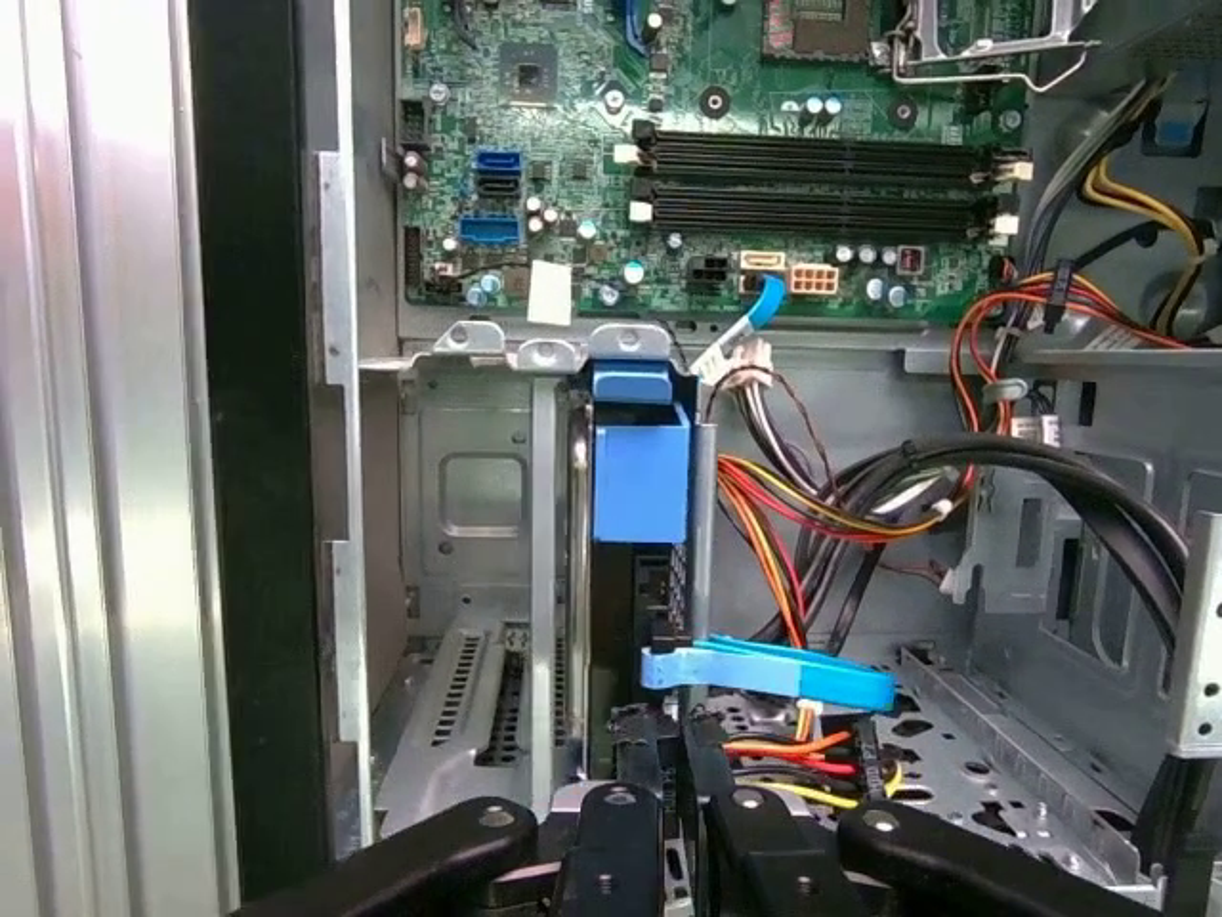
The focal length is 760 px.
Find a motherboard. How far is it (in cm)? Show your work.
Location: (663, 153)
Opposite edges: (401, 161), (1028, 161)
Size in pixels = 1028 - 401 = 627 px
True size ~ 23.6 cm
Depth = focal length * true size / size in pixels = 760 * 23.6 / 627 = 28.6 cm
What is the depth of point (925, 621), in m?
0.344
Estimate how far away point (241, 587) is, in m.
0.150
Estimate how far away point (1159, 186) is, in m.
0.317
